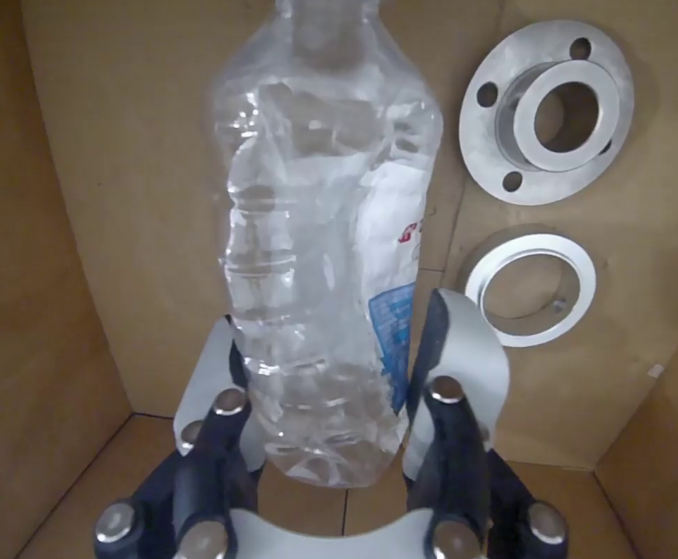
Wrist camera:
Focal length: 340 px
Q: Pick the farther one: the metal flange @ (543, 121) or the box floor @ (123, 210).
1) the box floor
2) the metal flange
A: 1
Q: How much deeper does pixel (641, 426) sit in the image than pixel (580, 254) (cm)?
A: 3cm.
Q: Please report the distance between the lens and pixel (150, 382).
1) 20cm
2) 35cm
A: 1
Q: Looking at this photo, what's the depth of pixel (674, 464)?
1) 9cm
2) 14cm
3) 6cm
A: 2
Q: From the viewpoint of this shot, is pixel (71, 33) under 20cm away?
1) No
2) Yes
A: 2
